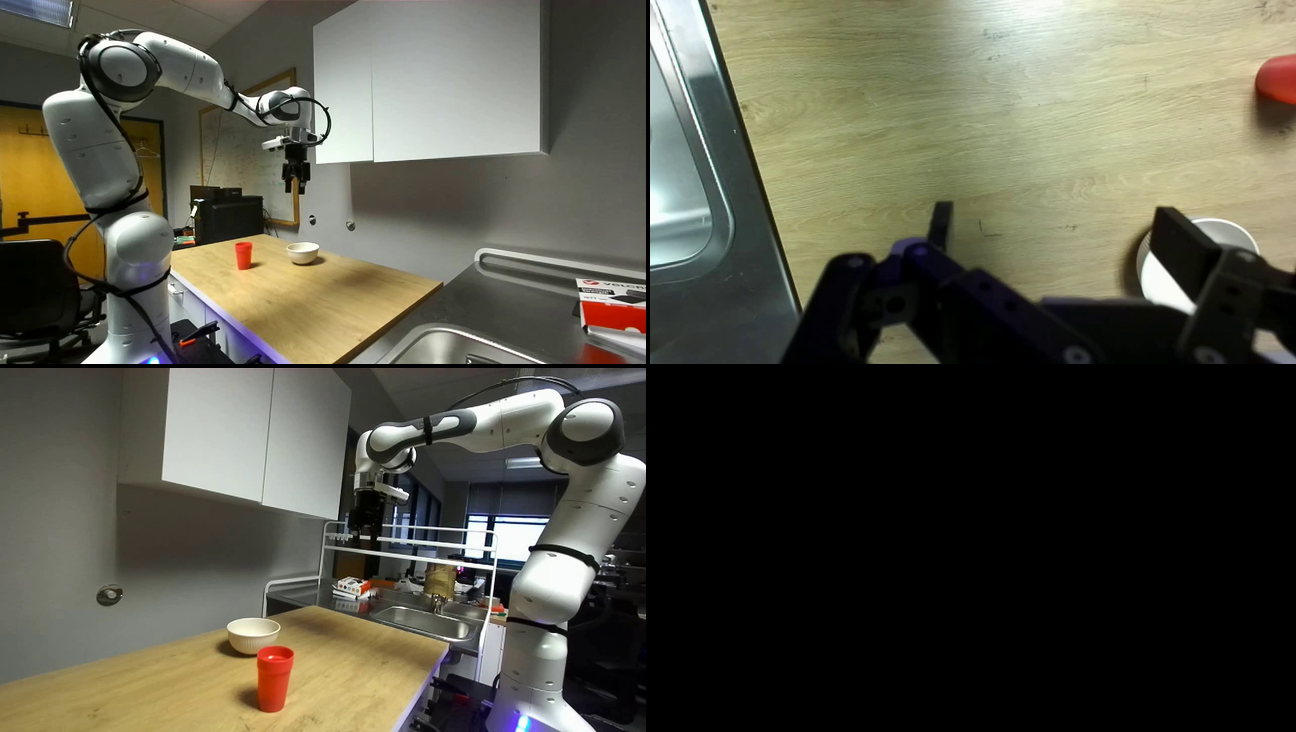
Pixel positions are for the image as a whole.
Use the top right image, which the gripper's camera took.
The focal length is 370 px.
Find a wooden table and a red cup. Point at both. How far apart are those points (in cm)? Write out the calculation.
Wooden table: at (1003, 126), depth ≈ 47.5 cm
Red cup: at (1280, 81), depth ≈ 41.8 cm
Difference in the image plane ≈ 31.1 cm
Depth difference = 47.5 − 41.8 = 5.7 cm
Distance = √(difference in the image plane² + depth difference²) = √(31.1² + 5.7²) = 31.6 cm
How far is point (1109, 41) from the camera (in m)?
0.449
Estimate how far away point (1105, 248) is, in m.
0.521
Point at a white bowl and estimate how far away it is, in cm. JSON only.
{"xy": [1164, 285], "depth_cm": 51.4}
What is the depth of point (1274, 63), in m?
0.435
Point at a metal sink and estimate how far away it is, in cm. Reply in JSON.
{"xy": [680, 167], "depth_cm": 48.5}
